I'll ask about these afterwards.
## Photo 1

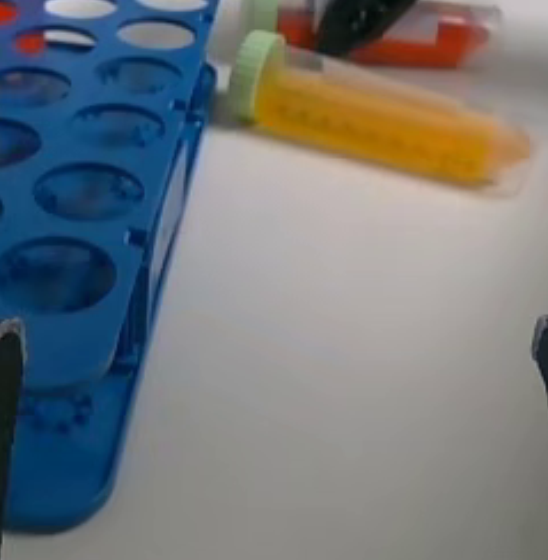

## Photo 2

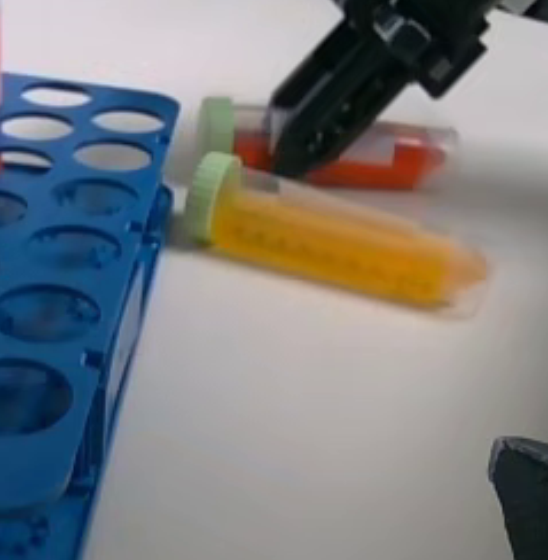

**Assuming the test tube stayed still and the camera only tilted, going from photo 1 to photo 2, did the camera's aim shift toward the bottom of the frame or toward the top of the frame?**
toward the top of the frame

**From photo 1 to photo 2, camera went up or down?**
up

